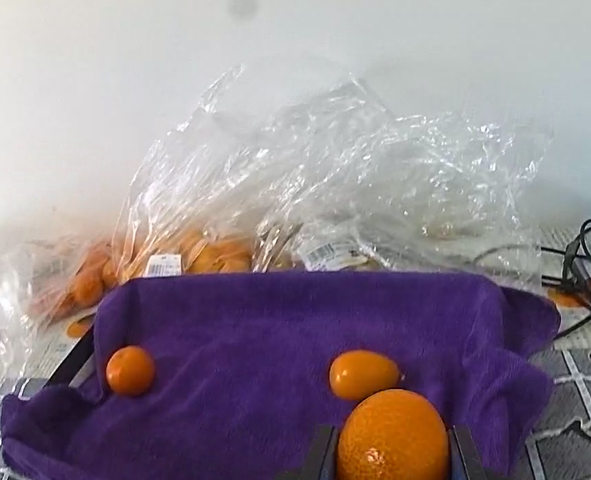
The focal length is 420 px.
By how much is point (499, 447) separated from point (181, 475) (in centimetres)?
18.5

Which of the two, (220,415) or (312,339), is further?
(312,339)

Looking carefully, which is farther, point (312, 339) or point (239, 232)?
point (239, 232)

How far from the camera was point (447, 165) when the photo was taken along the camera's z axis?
33.8 cm

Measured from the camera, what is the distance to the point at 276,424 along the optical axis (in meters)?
0.243

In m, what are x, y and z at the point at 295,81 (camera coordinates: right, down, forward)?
(-0.007, -0.168, 0.426)

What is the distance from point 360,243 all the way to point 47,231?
492mm

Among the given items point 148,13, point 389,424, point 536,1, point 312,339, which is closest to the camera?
point 389,424

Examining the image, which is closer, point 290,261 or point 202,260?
point 290,261

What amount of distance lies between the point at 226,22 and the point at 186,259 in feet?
0.833

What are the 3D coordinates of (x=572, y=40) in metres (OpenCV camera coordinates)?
(0.267, -0.231, 0.341)

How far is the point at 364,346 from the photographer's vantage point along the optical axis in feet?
0.946

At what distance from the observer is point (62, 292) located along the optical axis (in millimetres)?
409

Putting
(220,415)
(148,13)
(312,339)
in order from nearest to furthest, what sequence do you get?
(220,415)
(312,339)
(148,13)

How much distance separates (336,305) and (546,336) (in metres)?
0.161

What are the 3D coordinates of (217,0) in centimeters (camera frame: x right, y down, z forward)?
(-9.8, -26.3, 40.3)

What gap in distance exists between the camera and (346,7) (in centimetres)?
38.5

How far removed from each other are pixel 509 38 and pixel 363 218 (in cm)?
24.6

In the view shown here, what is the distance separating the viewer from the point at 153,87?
0.458 meters

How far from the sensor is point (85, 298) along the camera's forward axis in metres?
0.457

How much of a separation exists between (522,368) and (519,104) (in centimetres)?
31.3

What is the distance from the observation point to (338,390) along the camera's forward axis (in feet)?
0.785

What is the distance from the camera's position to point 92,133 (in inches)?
19.51
